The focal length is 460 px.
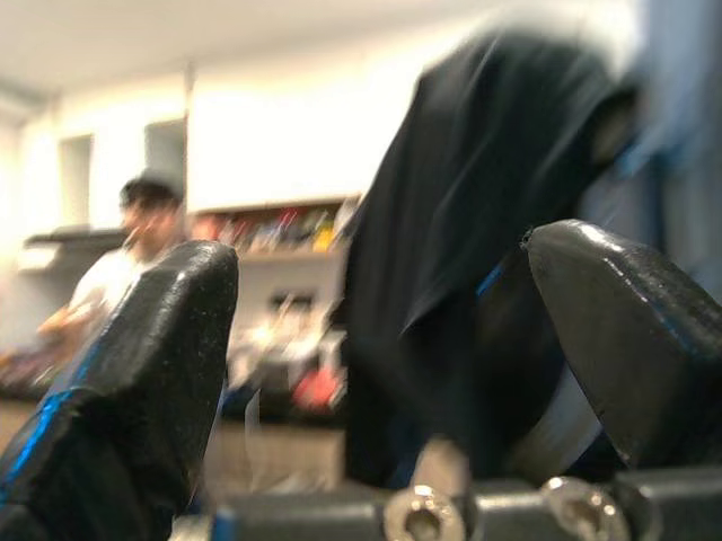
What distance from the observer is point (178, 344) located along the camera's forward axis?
0.065 m

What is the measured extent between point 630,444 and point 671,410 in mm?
11

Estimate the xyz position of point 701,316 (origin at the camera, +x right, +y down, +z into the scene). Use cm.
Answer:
(4.6, 0.7, 6.1)

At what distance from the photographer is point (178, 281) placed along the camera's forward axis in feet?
0.228

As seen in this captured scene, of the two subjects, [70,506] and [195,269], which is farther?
[195,269]

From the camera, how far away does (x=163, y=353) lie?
61 millimetres

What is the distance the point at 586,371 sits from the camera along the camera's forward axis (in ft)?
0.272

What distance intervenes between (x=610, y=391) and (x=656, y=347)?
1.5 centimetres

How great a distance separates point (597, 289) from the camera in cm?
7.7

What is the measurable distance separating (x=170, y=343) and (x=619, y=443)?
0.071m

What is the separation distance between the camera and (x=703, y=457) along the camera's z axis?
0.062 meters

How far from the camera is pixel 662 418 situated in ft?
0.212

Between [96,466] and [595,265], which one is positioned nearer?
[96,466]

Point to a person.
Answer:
[123, 259]

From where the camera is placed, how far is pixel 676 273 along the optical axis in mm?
70

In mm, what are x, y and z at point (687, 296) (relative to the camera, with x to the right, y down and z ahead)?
(46, 4, 64)

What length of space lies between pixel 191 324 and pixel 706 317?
0.073m
